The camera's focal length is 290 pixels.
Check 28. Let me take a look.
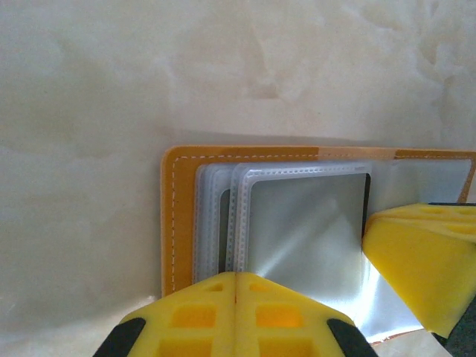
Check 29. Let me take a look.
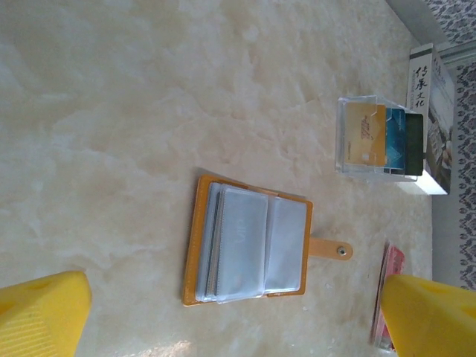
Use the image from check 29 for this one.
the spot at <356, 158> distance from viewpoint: 38.9 cm
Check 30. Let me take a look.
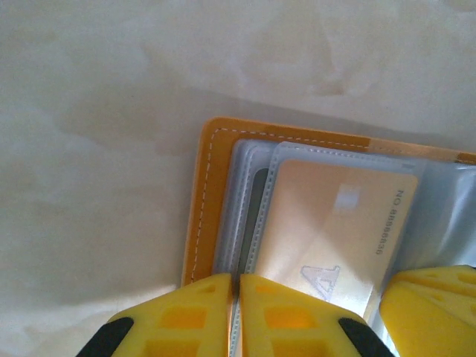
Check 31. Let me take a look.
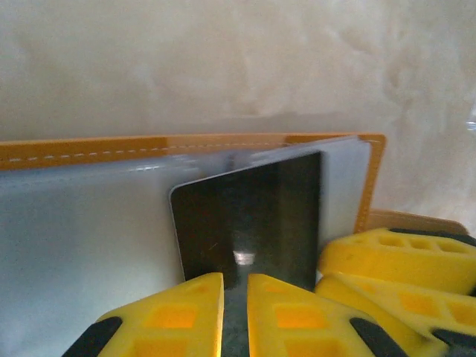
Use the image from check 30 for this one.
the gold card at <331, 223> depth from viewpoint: 9.7 cm
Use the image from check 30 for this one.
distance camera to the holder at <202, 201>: 8.7 cm
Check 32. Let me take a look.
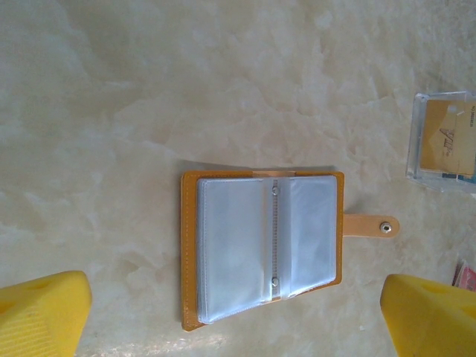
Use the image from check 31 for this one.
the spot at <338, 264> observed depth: 12.7 cm
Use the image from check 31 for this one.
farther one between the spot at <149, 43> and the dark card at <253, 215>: The dark card at <253, 215>
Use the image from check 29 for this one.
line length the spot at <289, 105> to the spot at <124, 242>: 22.7 cm
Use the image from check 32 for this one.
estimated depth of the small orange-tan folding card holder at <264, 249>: 21.7 cm
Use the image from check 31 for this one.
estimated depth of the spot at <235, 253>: 9.7 cm
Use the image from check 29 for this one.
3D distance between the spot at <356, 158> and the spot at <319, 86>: 10.7 cm
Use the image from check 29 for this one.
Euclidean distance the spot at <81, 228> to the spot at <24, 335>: 12.9 cm
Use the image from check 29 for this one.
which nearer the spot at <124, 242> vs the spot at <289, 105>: The spot at <124, 242>
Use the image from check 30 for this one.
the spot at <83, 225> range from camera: 8.6 cm
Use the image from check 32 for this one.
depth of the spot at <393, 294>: 8.7 cm
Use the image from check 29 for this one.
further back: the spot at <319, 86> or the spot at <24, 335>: The spot at <319, 86>
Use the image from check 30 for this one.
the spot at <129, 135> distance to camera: 8.4 cm
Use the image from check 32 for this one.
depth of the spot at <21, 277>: 14.6 cm
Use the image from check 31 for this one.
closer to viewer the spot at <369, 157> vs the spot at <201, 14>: The spot at <201, 14>
